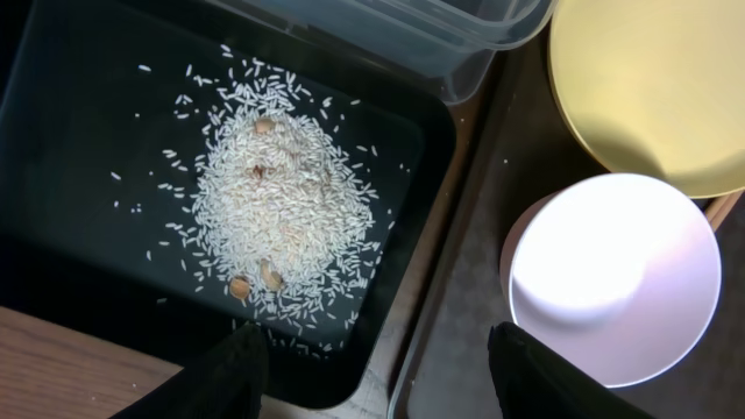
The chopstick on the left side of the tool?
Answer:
nope
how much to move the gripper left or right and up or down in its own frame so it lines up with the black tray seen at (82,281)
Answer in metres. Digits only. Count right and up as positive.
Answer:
(-0.185, -0.072)
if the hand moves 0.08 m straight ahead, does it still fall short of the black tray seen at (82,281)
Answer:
yep
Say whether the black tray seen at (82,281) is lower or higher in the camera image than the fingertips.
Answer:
higher
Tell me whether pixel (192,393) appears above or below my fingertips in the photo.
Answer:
below
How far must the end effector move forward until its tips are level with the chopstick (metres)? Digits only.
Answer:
0.157
